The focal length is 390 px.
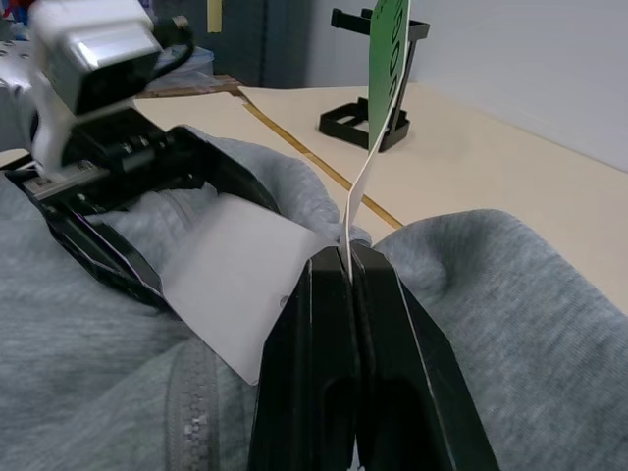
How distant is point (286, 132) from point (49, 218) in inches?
13.87

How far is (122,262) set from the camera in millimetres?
157

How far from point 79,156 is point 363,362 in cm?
18.6

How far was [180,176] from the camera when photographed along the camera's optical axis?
0.682ft

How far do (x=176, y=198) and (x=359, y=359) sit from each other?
16.5cm

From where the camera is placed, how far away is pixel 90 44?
146mm

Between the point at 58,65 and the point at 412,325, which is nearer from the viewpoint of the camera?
the point at 412,325

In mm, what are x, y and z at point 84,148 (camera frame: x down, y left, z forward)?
(-42, 108, 186)

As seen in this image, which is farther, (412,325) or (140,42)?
(140,42)

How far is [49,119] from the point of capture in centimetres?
18.0

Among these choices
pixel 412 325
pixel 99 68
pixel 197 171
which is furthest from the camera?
pixel 197 171

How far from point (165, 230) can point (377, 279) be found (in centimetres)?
13.9

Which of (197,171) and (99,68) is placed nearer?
(99,68)

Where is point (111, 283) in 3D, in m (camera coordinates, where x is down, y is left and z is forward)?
(0.020, 0.084, 0.163)

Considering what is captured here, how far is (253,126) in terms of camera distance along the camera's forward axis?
498mm

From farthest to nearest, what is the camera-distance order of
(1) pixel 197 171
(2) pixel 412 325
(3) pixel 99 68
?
(1) pixel 197 171
(3) pixel 99 68
(2) pixel 412 325

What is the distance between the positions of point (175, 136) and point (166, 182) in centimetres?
2.4

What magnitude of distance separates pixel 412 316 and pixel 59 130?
190mm

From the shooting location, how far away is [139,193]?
0.651 ft

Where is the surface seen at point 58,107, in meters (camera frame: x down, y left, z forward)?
(-0.059, 0.116, 0.177)

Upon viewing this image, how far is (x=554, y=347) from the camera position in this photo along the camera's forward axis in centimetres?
8.7

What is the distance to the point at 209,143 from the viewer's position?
20.5 cm

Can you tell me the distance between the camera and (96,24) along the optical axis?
0.487 ft
